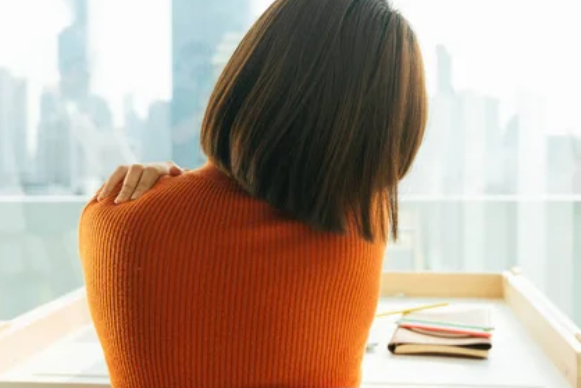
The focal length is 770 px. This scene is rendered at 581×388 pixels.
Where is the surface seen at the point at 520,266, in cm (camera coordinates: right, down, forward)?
(56, 18, 188)

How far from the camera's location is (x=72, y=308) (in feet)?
4.79

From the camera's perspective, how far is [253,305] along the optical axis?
31.2 inches

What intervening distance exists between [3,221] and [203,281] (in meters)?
1.43

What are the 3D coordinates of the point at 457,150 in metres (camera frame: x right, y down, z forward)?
(0.41, -0.10, 1.86)

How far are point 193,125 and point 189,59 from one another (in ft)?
0.56

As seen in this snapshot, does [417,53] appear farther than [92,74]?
No

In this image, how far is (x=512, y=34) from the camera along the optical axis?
71.8 inches

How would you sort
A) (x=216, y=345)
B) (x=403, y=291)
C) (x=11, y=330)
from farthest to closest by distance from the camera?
(x=403, y=291), (x=11, y=330), (x=216, y=345)

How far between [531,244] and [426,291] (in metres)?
0.36

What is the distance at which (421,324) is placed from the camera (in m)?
1.30

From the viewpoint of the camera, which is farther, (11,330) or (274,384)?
(11,330)

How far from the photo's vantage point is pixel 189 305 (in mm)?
794

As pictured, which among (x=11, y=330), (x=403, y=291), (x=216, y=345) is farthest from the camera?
(x=403, y=291)

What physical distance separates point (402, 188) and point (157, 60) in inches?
36.9

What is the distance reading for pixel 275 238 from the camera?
2.62 feet

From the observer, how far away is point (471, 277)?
1682 mm

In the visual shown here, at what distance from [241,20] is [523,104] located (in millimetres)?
730

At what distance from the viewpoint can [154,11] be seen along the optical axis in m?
1.95

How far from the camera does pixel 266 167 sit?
0.82 meters

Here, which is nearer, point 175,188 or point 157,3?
point 175,188

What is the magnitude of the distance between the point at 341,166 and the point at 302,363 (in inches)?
8.4

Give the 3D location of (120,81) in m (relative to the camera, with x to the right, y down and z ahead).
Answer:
(-0.43, -0.29, 1.97)
